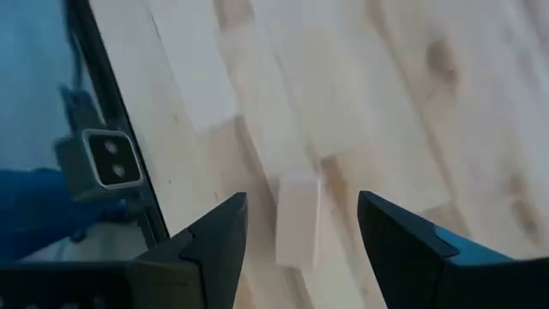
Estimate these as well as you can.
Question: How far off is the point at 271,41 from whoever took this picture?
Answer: Approximately 23.1 centimetres

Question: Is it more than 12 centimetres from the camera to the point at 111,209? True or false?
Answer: True

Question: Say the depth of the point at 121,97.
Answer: Approximately 24.8 centimetres

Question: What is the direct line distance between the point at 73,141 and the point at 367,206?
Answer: Approximately 20.1 centimetres

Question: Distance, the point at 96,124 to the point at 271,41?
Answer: Approximately 15.8 centimetres

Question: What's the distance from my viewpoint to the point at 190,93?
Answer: Approximately 23.9 centimetres

